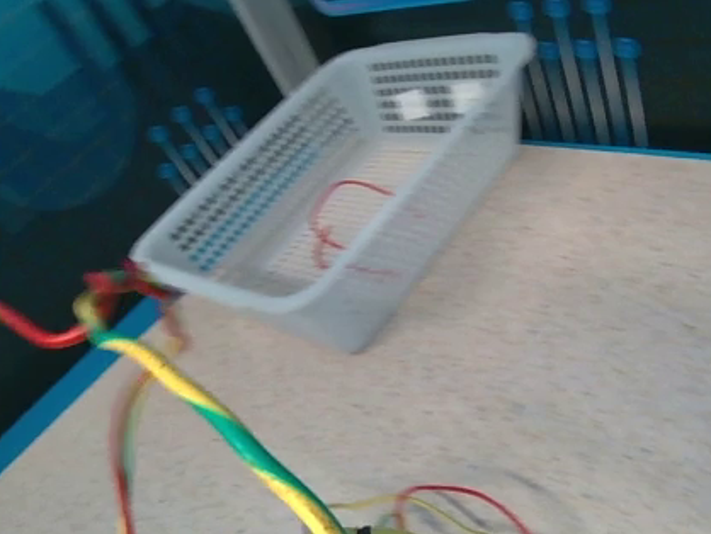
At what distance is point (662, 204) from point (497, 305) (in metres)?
0.15

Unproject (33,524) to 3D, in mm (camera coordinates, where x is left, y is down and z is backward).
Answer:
(283, 226, -565)

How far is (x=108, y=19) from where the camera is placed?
717 millimetres

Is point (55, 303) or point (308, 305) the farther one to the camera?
point (55, 303)

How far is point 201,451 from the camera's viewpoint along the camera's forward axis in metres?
0.54

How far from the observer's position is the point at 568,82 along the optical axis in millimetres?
607

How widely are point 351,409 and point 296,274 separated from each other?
0.20 meters

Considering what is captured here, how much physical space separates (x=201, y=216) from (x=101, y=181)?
15.7 cm

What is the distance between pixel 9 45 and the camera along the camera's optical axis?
26.05 inches

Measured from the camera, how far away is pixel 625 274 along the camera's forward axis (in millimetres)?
485

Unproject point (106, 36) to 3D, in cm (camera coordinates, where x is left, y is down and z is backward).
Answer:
(26.3, -24.2, -71.9)

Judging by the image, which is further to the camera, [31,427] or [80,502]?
[31,427]

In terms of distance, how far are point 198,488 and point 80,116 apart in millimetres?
424

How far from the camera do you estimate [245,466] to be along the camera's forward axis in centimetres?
50.6

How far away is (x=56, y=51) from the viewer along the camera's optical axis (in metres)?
0.69

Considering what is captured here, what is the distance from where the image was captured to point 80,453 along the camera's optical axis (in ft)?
2.01

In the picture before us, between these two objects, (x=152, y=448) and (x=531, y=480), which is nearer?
(x=531, y=480)

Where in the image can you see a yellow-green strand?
[238,437]
